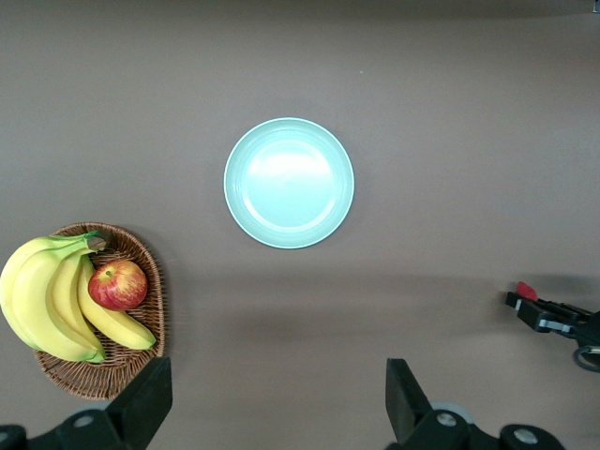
Teleop here, how wide is the pale mint plate at column 288, row 169 so I can set the jaws, in centimeters? Answer in JSON.
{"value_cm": 19.9}
Not the pixel distance, the real one: how far is the pale mint plate at column 288, row 169 from the brown wicker basket at column 88, row 380, in centimeters? Answer in JSON.
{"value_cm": 46.6}
Estimate depth: the red apple at column 117, row 286. (Unit: centimeters) Answer in JSON.
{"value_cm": 51.5}
